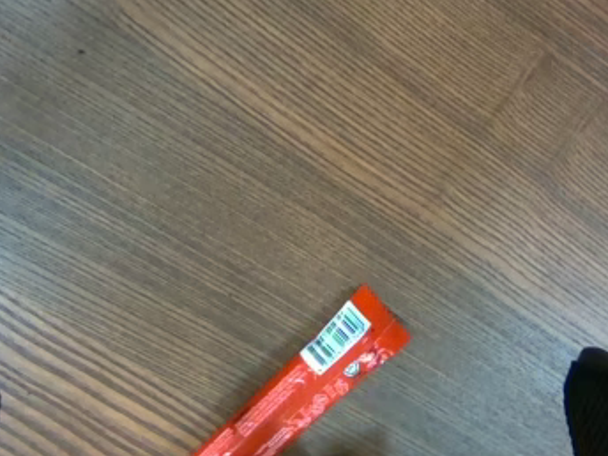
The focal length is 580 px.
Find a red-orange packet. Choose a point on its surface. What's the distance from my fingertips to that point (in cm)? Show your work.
Where the fingertips would meet: pixel (281, 382), depth ≈ 9.5 cm
Red-orange packet: pixel (363, 336), depth ≈ 25.8 cm
Ahead = object depth − fingertip depth = 25.8 − 9.5 = 16.3 cm
Right of the fingertips ≈ 3.5 cm
Down from the fingertips ≈ 3.7 cm
Total distance = √(ahead² + right² + down²) = √(16.3² + 3.5² + 3.7²) = 17.1 cm
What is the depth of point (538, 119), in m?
0.259
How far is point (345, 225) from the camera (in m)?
0.256
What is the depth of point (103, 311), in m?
0.250
